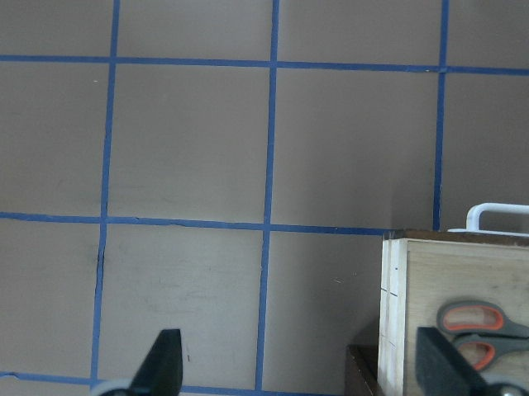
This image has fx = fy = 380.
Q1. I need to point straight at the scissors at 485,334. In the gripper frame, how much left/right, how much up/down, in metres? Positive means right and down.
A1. (0.224, 0.116)

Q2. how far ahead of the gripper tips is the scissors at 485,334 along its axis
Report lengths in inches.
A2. 9.5

